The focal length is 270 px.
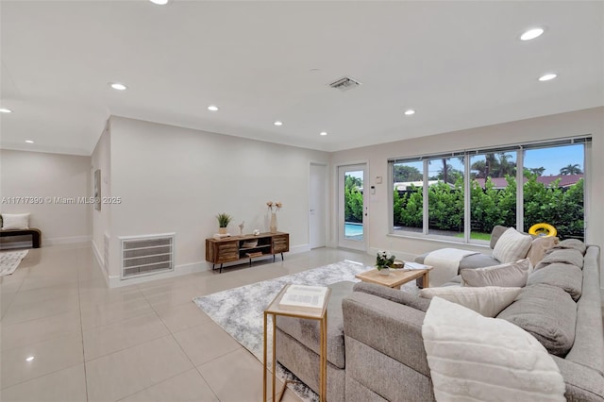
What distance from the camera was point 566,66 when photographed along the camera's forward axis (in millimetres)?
2697

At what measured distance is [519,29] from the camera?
6.81ft

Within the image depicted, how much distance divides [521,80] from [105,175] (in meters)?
6.02

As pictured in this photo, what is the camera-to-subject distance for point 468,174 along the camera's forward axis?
4.69m

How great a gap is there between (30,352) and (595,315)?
3.89 meters

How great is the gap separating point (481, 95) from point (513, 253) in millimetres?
1995

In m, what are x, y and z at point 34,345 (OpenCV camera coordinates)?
(-2.37, 1.28, 2.37)

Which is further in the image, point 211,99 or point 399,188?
point 399,188

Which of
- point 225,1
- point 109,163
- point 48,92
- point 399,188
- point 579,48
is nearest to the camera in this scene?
point 225,1

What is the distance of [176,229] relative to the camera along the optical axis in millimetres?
4410

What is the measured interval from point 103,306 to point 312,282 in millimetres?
2682

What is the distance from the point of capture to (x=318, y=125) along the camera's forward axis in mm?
4828

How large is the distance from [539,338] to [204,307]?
307cm

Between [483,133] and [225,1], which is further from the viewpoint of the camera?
[483,133]

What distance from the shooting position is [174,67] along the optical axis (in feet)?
8.66

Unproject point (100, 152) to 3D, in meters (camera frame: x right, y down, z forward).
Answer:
(-3.98, -0.96, 5.29)

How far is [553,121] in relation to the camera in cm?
376

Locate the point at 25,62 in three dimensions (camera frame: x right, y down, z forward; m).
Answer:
(-2.61, -1.30, 2.52)

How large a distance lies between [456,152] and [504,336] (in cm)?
451

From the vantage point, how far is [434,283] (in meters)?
3.67

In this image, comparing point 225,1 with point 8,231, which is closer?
point 225,1

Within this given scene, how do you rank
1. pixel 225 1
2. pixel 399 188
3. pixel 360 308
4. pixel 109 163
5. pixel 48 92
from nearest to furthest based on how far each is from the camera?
pixel 360 308
pixel 225 1
pixel 48 92
pixel 109 163
pixel 399 188

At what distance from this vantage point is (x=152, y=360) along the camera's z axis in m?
2.18
